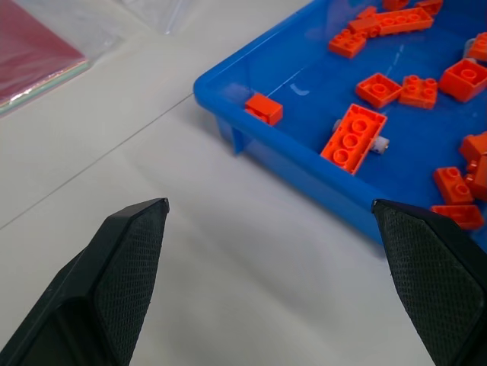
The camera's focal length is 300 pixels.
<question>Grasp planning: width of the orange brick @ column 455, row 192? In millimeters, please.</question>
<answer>18</answer>
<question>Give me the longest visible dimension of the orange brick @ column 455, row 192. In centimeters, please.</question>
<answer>3.0</answer>
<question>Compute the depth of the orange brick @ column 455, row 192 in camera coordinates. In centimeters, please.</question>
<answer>21.2</answer>
